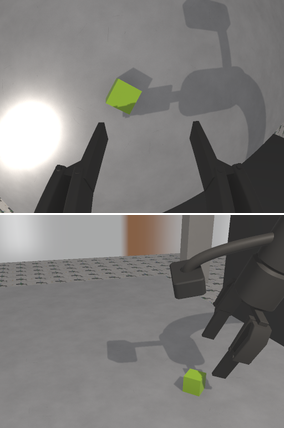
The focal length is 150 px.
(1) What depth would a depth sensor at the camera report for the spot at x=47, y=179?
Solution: 6.5 inches
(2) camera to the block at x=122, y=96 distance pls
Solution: 5.6 inches
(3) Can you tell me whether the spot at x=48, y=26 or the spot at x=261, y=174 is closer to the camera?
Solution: The spot at x=48, y=26
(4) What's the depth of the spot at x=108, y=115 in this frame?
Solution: 6.7 inches
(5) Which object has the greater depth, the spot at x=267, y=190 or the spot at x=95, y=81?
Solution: The spot at x=267, y=190
